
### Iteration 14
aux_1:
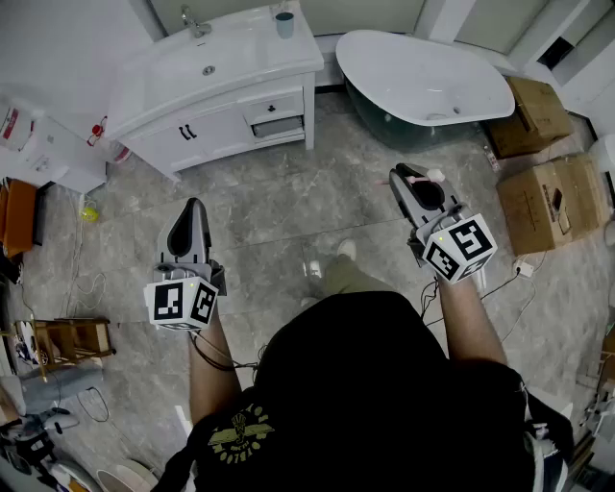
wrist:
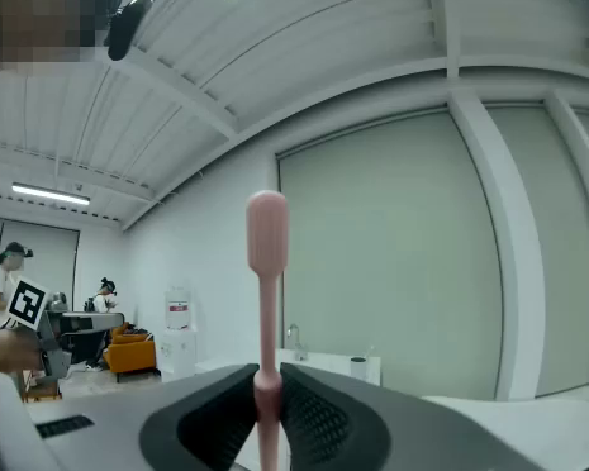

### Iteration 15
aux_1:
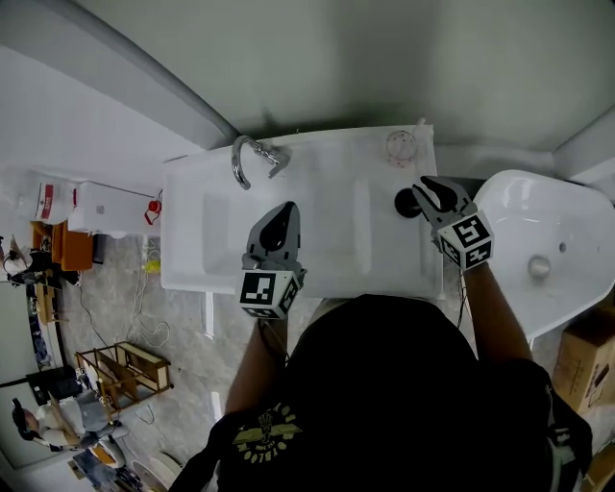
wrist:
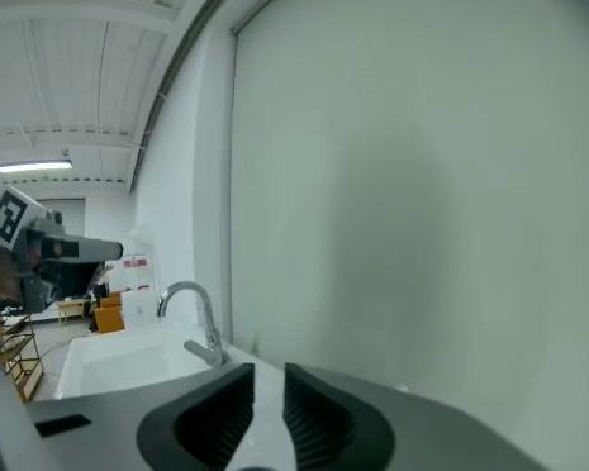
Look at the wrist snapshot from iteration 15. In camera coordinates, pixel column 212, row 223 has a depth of 0.8 metres.
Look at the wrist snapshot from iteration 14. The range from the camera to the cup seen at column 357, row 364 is 0.8 metres.
